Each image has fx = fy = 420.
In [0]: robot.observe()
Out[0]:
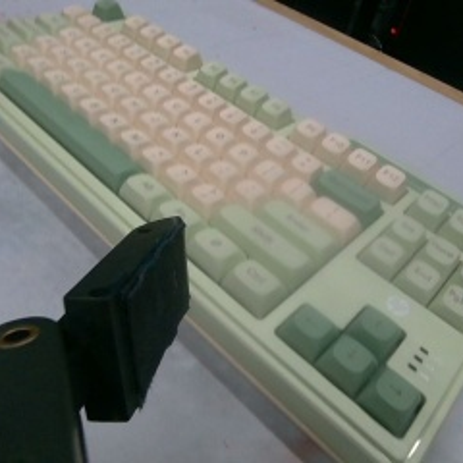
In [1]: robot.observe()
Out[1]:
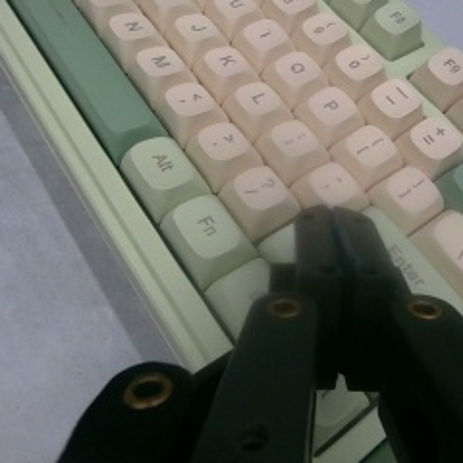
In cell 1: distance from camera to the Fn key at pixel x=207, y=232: 10.8 cm.
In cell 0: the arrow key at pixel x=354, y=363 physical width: 1.7 cm.
